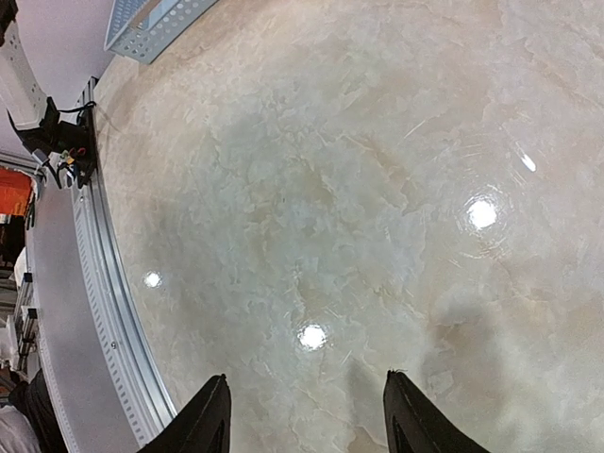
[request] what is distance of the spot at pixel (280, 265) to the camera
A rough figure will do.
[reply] 255 mm
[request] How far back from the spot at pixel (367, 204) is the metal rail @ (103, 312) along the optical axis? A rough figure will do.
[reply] 172 mm
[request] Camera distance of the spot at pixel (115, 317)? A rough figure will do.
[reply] 377 mm
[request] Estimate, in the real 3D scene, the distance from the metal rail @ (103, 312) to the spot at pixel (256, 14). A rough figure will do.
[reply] 451 mm
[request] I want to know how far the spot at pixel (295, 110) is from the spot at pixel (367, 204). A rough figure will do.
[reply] 109 mm
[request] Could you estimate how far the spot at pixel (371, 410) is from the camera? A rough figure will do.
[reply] 201 mm
